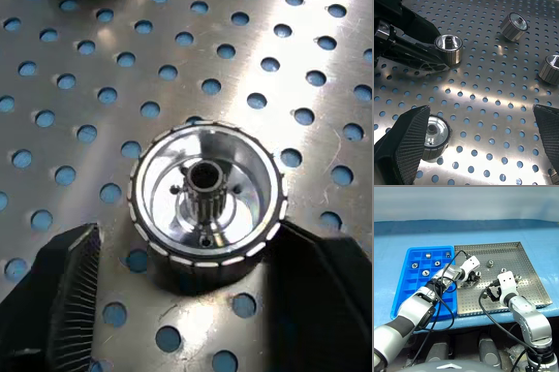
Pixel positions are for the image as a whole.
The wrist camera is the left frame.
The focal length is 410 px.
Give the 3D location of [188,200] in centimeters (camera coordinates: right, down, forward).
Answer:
(0.0, 0.3, 9.4)

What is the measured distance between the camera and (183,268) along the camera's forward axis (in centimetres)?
9.3

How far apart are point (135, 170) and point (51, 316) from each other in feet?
0.142

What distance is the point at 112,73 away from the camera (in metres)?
0.136

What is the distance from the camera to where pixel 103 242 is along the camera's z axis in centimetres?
11.4

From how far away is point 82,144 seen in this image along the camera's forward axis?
125mm

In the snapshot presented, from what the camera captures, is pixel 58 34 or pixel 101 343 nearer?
pixel 101 343

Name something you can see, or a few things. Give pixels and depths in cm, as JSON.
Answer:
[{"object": "small shiny silver metal roller", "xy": [206, 198], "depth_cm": 8.8}]

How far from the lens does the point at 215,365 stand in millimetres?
101

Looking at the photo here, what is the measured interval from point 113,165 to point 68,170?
0.014 metres

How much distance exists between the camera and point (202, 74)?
0.449 feet

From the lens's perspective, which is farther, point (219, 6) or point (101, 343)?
point (219, 6)

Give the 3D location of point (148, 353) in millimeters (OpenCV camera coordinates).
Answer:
(-9, 42, 102)

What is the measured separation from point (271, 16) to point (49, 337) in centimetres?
13.1

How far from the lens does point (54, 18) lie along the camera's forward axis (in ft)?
0.477

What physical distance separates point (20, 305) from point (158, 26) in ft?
0.362

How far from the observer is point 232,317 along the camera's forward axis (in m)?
0.106

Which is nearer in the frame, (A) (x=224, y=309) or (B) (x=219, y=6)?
(A) (x=224, y=309)
